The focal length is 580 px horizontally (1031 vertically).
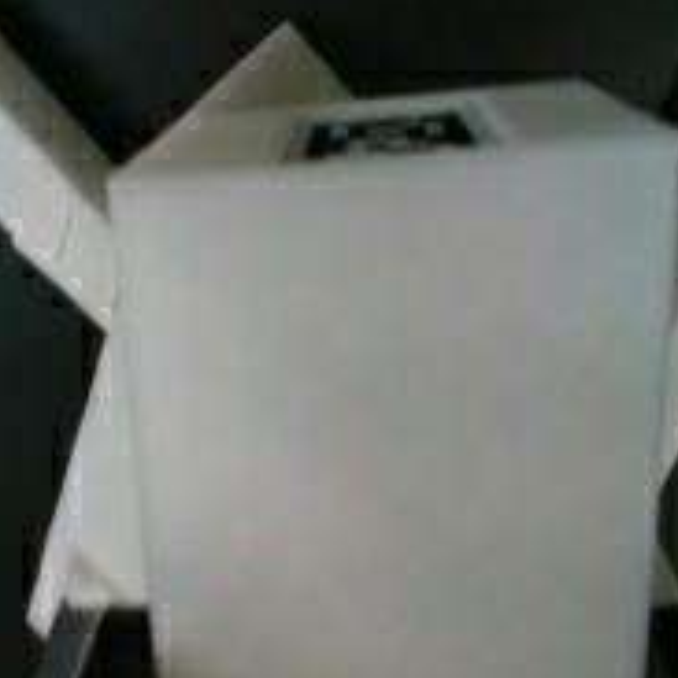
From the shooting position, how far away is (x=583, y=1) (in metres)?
0.203

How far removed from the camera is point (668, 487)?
240mm

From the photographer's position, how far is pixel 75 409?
0.244m

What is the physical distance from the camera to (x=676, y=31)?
20.4cm

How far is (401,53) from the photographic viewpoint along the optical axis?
0.686 ft

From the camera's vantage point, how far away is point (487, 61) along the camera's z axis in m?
0.208

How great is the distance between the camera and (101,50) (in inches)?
8.30

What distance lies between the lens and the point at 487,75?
209 millimetres
